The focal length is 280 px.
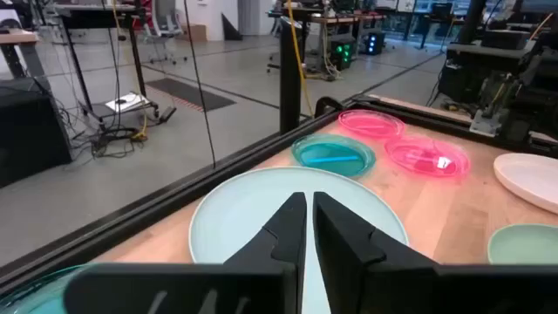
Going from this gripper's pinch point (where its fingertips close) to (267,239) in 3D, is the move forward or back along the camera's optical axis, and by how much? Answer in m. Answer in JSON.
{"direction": "back", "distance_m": 0.042}

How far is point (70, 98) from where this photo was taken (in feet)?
9.191

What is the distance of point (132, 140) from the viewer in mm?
2398

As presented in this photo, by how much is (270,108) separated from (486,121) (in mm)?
2643

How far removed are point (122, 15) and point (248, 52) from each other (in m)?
3.483

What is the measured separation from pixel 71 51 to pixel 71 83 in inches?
33.92

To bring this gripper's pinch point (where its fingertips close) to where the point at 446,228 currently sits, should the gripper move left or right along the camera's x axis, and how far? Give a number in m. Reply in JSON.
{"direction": "right", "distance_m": 0.214}

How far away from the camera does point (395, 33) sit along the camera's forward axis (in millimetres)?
5809

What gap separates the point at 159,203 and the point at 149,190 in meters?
1.623

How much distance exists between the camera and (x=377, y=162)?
20.86 inches

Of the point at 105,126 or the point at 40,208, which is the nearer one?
the point at 40,208

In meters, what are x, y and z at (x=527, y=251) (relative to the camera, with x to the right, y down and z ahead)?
(0.303, 0.113, 0.343)

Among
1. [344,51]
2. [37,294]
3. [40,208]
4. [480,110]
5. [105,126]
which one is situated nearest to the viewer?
[37,294]

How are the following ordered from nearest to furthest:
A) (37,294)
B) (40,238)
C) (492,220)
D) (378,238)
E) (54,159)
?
(378,238)
(37,294)
(492,220)
(40,238)
(54,159)

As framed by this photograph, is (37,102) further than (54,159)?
No

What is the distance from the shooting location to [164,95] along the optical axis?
3396 millimetres

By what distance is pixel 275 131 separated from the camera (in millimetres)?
2696

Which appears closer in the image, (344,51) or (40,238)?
(40,238)

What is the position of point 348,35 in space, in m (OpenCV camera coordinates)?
(1.206, -2.242, 5.058)

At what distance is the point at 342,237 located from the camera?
70 mm

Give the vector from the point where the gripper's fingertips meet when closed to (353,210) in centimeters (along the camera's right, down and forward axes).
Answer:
(9.1, 5.2, 28.5)

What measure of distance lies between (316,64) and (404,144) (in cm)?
438.2

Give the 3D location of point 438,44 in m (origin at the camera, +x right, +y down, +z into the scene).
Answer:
(3.284, -2.427, 5.859)

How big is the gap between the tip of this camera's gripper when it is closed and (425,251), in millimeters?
300

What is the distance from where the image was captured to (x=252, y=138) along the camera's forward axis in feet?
8.355

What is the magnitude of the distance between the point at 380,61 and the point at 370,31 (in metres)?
0.685

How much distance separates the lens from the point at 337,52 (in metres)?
4.793
